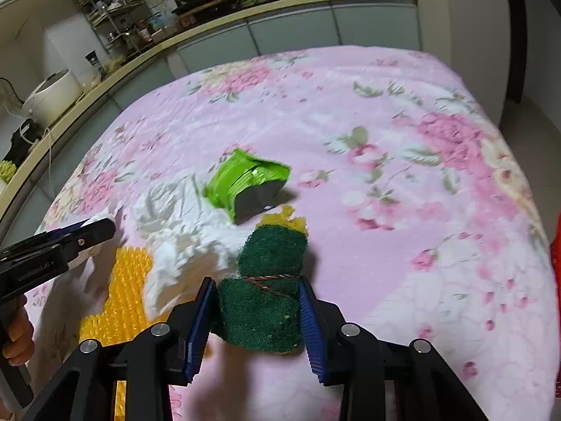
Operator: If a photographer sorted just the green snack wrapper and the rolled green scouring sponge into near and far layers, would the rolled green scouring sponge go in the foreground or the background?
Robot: The foreground.
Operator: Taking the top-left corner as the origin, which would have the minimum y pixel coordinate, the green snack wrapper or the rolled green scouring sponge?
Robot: The green snack wrapper.
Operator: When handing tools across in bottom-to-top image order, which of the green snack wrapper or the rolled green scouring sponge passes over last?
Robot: The green snack wrapper.
